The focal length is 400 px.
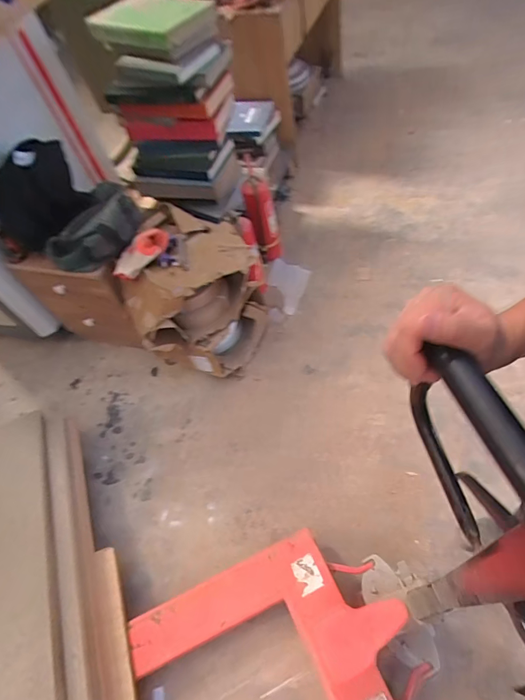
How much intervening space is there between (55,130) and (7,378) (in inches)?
40.55

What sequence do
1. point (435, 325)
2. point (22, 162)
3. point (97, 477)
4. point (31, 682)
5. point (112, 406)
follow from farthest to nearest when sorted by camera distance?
point (112, 406) → point (97, 477) → point (22, 162) → point (31, 682) → point (435, 325)

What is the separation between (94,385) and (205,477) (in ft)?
2.23

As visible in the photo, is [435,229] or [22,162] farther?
[435,229]

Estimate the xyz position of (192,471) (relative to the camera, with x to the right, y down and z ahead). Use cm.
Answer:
(-26.4, 47.9, 152.9)

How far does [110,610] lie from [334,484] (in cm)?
81.6

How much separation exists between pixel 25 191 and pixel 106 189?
0.829 feet

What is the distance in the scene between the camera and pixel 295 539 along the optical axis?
1.18m

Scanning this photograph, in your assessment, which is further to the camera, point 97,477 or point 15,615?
point 97,477

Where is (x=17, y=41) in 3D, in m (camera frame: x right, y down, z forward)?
(-0.738, -0.928, 1.445)

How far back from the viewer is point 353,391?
5.293 ft

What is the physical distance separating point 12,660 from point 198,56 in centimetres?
192.6

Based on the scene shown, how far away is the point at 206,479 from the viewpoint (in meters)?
1.50

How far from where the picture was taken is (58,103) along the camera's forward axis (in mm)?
1661

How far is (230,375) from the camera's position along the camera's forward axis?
5.650 ft

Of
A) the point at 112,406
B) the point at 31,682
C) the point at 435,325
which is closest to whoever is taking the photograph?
the point at 435,325

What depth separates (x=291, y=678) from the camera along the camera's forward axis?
42.58 inches

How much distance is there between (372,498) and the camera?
1352 millimetres

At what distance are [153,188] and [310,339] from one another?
37.78 inches

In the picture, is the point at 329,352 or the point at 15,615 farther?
the point at 329,352

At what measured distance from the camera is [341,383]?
5.398 ft

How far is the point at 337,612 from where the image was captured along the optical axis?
78.8 centimetres

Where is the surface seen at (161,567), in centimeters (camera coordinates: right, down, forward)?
(-35.1, 77.0, 135.9)
